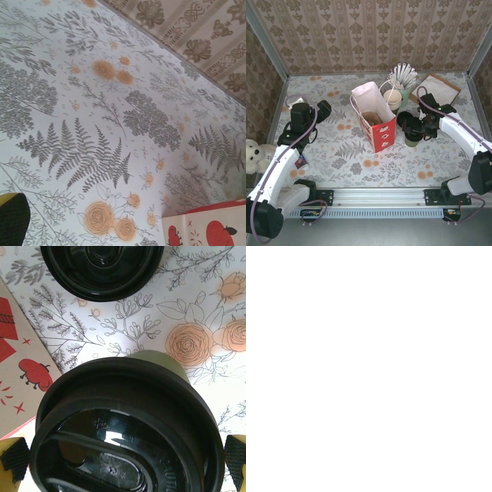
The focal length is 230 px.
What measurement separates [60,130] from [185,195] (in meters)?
0.23

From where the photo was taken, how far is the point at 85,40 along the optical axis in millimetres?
408

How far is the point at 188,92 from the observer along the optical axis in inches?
19.21

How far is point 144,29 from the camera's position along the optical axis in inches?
20.73

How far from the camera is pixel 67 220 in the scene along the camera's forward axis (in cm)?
27.9

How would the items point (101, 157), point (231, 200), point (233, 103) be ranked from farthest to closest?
point (233, 103) → point (231, 200) → point (101, 157)

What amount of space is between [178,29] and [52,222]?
0.46m

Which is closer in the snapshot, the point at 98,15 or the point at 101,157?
the point at 101,157

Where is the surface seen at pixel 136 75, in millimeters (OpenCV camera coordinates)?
(27, -91, 434)

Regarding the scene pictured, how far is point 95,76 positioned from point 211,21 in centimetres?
28.6

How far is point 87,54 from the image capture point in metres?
0.40

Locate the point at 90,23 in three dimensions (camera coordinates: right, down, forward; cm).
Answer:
(-6.0, -19.0, 43.2)

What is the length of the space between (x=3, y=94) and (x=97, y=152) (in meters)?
0.15

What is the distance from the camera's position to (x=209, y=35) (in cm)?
49.5

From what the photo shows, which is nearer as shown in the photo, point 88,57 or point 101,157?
point 101,157

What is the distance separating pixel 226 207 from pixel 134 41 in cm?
35.7

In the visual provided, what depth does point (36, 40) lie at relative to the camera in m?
0.36

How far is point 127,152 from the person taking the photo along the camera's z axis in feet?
1.17

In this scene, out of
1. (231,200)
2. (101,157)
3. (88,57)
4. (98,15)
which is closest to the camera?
(101,157)

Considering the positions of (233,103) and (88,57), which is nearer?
(88,57)

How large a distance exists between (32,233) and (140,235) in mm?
140

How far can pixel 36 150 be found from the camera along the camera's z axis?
0.29 metres

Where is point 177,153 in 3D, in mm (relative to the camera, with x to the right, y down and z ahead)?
(98, 54, 404)
